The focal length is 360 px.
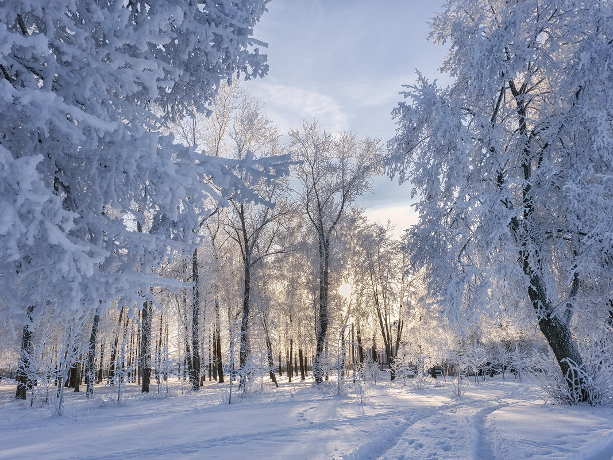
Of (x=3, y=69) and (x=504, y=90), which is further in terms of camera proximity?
(x=504, y=90)

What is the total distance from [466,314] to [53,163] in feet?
27.2

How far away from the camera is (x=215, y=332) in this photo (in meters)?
25.1

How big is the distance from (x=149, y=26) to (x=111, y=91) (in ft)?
2.65

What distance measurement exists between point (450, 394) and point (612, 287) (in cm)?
779

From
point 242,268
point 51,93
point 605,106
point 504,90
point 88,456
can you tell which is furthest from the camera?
point 242,268

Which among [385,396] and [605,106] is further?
[385,396]

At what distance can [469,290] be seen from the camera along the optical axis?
27.1ft

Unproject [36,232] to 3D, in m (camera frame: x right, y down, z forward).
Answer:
(-1.85, 0.02, 2.50)

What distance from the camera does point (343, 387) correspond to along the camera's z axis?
1395cm

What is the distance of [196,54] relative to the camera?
16.3 ft

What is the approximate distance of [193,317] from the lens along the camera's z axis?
1803 cm

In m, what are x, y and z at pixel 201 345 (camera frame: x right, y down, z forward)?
(-7.27, 7.98, 25.10)

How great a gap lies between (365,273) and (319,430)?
58.9 feet

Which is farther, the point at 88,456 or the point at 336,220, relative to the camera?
the point at 336,220

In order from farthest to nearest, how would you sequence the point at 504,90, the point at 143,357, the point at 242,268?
1. the point at 242,268
2. the point at 143,357
3. the point at 504,90

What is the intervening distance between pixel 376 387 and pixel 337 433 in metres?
12.7

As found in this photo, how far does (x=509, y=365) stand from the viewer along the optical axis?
2374cm

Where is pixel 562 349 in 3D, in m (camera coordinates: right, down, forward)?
(5.78, 2.70, 8.12)

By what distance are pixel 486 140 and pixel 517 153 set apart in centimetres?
123

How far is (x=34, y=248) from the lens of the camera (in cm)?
306

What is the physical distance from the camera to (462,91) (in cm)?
987

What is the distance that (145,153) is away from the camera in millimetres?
2993
